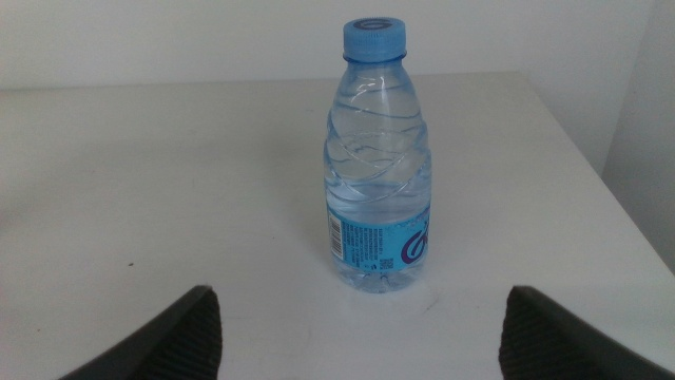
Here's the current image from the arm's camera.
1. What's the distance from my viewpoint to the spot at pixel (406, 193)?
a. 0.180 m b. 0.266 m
b. 0.266 m
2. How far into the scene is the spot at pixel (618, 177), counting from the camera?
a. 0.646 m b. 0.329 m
a. 0.646 m
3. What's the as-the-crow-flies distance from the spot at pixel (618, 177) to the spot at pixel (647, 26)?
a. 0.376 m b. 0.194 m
b. 0.194 m
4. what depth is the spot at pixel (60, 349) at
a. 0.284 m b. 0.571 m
a. 0.284 m
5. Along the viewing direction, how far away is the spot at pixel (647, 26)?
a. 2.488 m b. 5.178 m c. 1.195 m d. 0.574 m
d. 0.574 m
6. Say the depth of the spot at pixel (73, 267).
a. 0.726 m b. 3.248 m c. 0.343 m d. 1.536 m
c. 0.343 m
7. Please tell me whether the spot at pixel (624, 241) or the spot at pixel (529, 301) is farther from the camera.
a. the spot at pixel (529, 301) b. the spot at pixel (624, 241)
b. the spot at pixel (624, 241)
